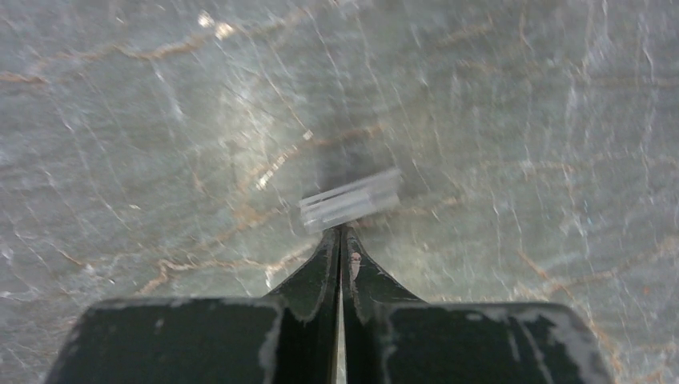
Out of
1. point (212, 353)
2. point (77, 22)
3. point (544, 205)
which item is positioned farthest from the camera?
point (544, 205)

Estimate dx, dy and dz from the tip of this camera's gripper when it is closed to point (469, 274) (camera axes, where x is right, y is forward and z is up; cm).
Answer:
(5.9, 0.9, -1.9)

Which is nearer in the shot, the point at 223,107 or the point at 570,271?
the point at 223,107

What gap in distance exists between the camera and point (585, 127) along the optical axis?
5.50 inches

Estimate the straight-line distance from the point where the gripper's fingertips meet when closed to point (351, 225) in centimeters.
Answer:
0.7

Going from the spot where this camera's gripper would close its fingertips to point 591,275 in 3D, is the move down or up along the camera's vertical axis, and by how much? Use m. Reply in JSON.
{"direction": "down", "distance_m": 0.020}

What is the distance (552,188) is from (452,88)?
62 mm

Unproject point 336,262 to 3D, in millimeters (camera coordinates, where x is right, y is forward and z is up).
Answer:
(-2, 104, -21)

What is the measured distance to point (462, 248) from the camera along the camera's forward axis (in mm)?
155

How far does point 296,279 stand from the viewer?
0.090 meters

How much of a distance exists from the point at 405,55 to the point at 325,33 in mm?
31

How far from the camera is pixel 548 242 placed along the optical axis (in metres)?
0.154

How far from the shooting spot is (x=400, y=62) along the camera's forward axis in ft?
0.432

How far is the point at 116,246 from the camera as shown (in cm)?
15.2

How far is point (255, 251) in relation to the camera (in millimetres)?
154

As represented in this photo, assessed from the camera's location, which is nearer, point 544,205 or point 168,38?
point 168,38

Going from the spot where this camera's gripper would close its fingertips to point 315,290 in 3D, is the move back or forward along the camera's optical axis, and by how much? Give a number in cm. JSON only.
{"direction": "back", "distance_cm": 6.7}

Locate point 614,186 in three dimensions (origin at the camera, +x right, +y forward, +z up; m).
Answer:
(0.116, 0.147, 0.003)

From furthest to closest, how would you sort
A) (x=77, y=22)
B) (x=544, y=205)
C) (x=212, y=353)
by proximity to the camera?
1. (x=544, y=205)
2. (x=77, y=22)
3. (x=212, y=353)

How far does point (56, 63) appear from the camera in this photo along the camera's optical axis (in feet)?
0.427

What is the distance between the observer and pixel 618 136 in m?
0.141

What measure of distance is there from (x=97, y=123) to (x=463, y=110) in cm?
14.6

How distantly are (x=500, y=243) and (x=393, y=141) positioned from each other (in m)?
0.067

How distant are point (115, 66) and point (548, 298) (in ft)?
0.692

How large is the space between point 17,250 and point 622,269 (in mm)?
274

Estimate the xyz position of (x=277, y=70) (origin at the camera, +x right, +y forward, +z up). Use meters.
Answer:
(-0.026, 0.132, 0.047)
